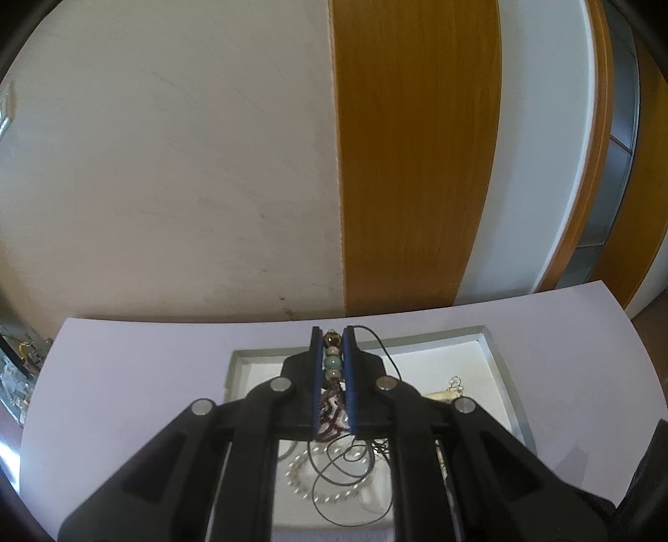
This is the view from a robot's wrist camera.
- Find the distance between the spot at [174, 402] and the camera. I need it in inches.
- 9.2 in.
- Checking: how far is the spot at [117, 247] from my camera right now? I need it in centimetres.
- 26.6 cm.
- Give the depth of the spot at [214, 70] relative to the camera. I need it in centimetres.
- 15.8 cm.
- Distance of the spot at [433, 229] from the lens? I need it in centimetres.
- 26.8 cm.
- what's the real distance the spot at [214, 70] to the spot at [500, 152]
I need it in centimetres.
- 30.2 cm.
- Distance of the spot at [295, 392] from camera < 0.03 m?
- No.
